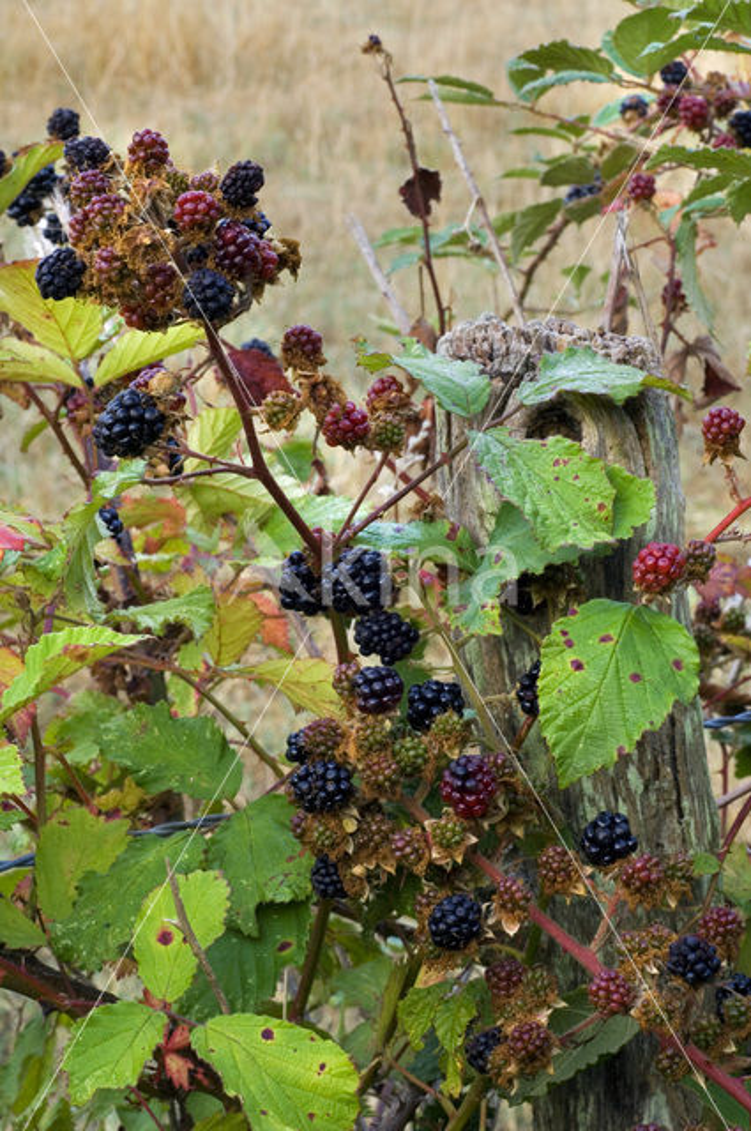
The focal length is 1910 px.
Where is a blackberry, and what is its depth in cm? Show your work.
Position in the image: (128, 425)
Edges: (99, 449), (154, 402)
Size in the image = √((154 - 99)² + (449 - 402)²) = 72 px
Real size ≈ 2.0 cm
Depth = focal length · real size / size in the image = 1910 · 2.0 / 72 = 53.1 cm
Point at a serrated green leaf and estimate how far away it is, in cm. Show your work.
Position in the image: (610, 683)
Edges: (553, 760), (661, 614)
Size in the image = √((661 - 553)² + (760 - 614)²) = 182 px
Real size ≈ 5.0 cm
Depth = focal length · real size / size in the image = 1910 · 5.0 / 182 = 52.5 cm
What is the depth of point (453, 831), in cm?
51.6
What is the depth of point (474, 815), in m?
0.521
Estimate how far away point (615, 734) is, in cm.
51.8
